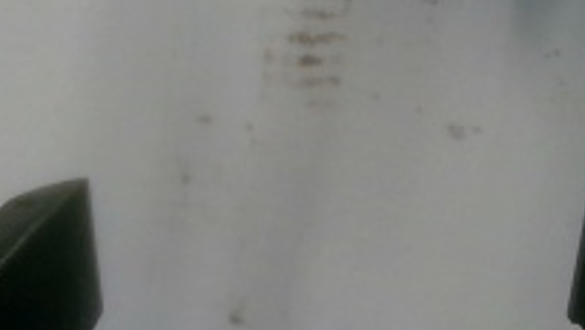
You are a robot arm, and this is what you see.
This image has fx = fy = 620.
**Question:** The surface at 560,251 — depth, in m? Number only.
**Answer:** 0.304

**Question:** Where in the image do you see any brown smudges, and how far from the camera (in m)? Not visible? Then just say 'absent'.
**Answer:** 316,24, 0.316 metres

